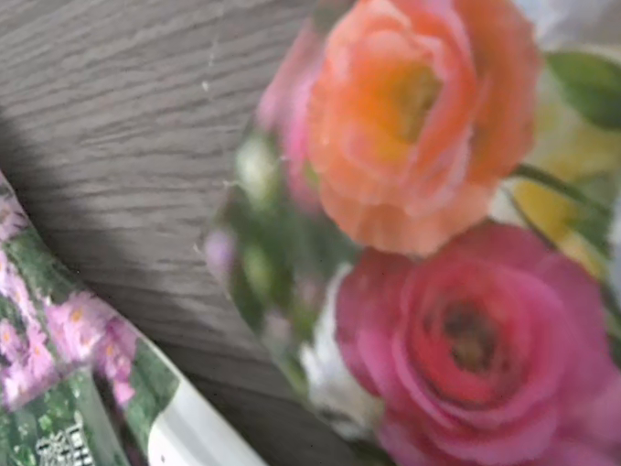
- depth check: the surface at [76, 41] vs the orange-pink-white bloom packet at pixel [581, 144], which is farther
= surface at [76, 41]
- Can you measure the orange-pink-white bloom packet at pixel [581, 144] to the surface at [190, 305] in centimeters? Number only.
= 7.6
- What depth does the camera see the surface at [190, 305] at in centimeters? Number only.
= 11.9
